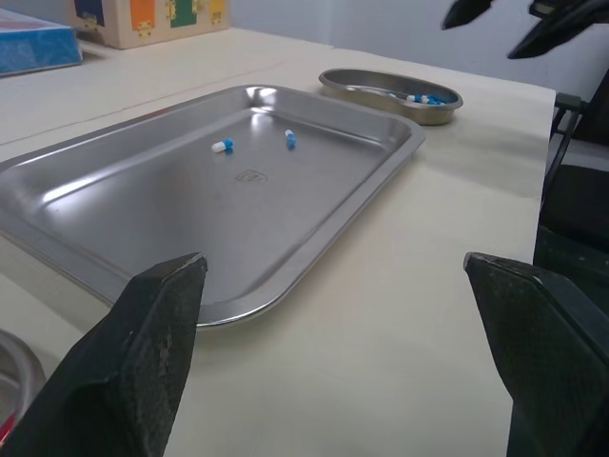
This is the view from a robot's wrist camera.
the spot at (47,45) behind the spot at (70,302) (depth) = 297 mm
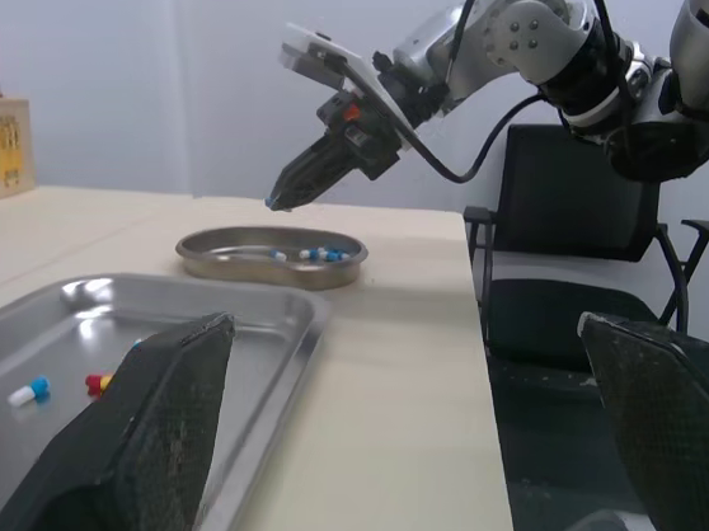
the spot at (361,158) behind the spot at (358,511) (depth) = 161 mm
